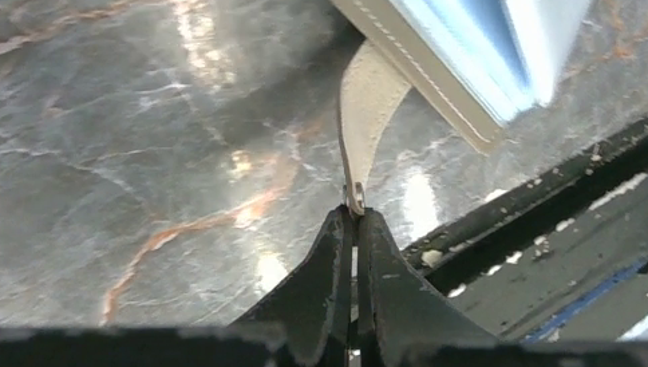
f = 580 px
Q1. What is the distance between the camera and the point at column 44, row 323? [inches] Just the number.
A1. 6.3

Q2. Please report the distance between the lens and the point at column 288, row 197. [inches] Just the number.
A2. 7.2

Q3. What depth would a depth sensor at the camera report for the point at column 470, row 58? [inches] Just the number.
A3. 6.3

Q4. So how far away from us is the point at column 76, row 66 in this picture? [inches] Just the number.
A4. 5.4

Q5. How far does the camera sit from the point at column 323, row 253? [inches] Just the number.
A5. 4.5

